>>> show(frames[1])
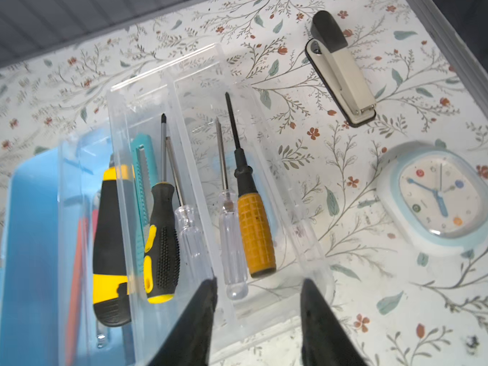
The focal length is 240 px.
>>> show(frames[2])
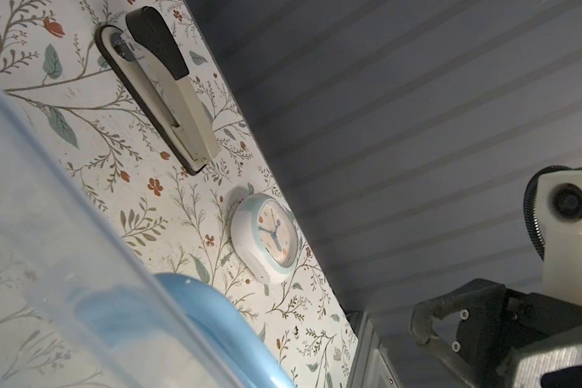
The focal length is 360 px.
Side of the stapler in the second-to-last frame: right.
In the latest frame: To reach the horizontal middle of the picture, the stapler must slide right.
